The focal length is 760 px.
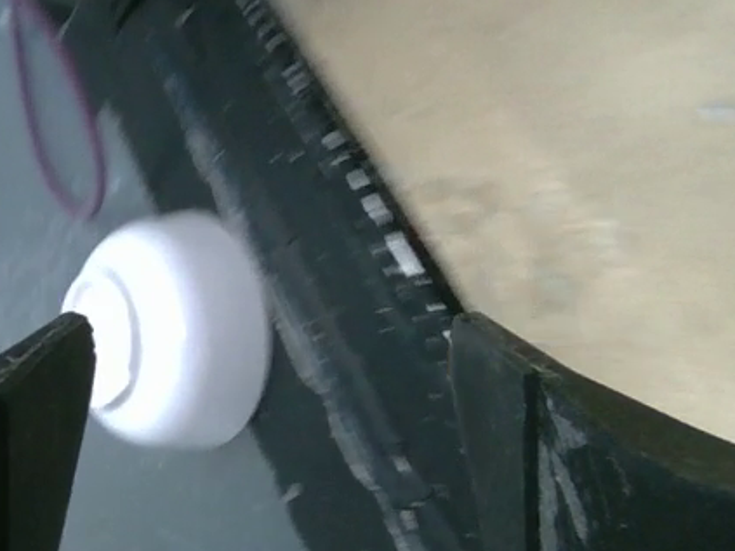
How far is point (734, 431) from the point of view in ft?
0.705

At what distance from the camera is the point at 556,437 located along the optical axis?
95 mm

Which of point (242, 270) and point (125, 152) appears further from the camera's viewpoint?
point (125, 152)

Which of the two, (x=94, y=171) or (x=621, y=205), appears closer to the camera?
(x=621, y=205)

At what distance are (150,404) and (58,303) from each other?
17.4 cm

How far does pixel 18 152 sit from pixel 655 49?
40.1cm

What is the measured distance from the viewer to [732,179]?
0.212 meters

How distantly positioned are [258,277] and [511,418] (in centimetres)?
22.3

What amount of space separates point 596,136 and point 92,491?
335mm

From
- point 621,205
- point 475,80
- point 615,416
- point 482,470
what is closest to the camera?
point 615,416

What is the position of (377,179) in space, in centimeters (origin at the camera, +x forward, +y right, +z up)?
(28.9, 0.3, 3.6)

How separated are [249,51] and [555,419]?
27.2 cm

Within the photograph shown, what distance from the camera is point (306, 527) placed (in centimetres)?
30.9

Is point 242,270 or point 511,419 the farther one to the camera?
point 242,270

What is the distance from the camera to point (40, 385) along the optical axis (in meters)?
0.107

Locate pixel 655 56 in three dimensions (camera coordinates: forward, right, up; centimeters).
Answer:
(22.3, 8.1, 6.3)

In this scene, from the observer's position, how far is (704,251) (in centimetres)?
21.7

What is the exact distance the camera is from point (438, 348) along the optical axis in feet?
0.888

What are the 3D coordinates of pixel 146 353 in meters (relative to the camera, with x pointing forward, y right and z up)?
(0.297, -0.089, -0.031)

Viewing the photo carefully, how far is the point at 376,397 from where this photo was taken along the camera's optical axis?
288 mm

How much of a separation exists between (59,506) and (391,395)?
6.89 inches

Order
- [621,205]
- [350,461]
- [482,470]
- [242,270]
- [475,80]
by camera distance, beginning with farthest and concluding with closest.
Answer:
[242,270]
[350,461]
[475,80]
[621,205]
[482,470]

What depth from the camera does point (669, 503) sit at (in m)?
0.069
